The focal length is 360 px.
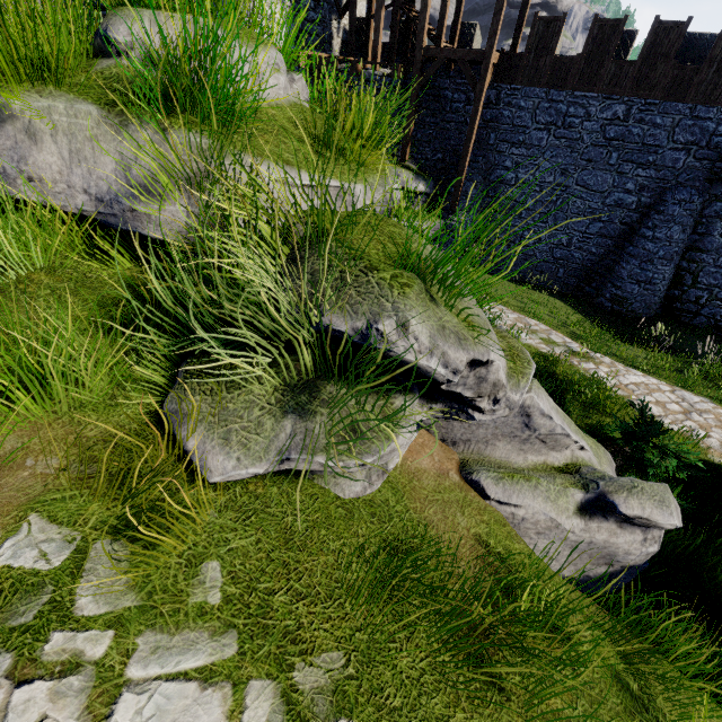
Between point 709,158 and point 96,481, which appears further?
point 709,158

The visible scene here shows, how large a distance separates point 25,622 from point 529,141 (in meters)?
19.9

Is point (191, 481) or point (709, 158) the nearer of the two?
point (191, 481)

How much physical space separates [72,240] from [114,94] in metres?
1.15

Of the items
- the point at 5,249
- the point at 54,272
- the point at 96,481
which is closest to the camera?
the point at 96,481

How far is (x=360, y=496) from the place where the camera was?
2447 millimetres

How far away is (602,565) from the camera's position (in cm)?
353

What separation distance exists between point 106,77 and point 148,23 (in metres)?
0.56

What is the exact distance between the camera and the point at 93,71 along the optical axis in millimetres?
2793

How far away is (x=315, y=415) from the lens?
6.88 feet

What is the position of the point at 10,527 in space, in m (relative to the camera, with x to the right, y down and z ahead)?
(-1.53, 0.73, 1.58)

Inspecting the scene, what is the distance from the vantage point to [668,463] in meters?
5.57

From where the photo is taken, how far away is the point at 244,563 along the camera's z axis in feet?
6.01

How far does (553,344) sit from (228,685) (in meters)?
10.1

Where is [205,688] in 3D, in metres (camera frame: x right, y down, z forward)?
(-0.58, 1.22, 1.34)

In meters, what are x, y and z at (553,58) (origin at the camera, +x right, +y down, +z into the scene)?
(7.49, -11.79, 14.05)

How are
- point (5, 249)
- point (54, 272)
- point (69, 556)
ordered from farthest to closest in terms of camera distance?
1. point (54, 272)
2. point (5, 249)
3. point (69, 556)

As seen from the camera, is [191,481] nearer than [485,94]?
Yes

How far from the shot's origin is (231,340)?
2357mm

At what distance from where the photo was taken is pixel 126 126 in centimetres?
259

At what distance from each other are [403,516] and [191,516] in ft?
4.40

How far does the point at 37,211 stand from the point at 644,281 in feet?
62.1

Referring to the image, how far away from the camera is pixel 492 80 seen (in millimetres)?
15414
